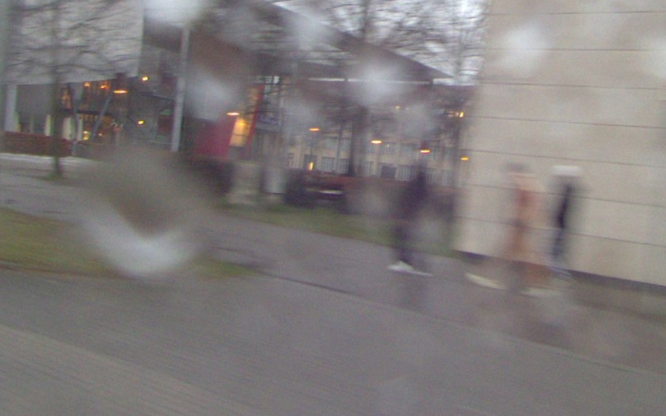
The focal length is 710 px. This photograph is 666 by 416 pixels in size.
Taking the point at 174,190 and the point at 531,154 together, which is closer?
the point at 531,154

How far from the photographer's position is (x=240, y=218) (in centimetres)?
1570

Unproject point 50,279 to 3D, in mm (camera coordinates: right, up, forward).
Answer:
(-2824, -691, 7434)

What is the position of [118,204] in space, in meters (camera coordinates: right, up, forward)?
(-4.76, 0.08, 16.33)

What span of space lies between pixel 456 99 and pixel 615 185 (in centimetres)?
1864

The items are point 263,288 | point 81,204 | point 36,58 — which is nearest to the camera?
point 263,288

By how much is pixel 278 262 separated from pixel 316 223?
6.60 meters

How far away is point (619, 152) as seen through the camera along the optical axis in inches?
440

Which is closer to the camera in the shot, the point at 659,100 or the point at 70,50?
the point at 659,100

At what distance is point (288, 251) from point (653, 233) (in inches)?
229

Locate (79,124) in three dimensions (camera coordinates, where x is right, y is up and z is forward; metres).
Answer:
(-21.92, 7.05, 63.93)

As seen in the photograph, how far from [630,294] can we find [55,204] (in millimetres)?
11168

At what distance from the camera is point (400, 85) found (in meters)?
24.1

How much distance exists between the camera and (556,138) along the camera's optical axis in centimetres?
1185

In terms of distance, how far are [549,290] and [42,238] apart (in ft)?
21.7

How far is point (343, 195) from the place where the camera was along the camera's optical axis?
22449mm

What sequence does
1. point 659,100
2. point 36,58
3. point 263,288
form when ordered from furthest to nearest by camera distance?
point 36,58 → point 659,100 → point 263,288

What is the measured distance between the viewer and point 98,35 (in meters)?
18.4

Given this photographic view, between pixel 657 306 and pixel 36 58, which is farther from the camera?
pixel 36 58

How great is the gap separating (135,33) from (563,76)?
13.7 m

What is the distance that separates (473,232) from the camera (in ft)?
41.8

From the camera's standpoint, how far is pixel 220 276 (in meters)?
8.39

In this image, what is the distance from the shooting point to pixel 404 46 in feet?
72.3
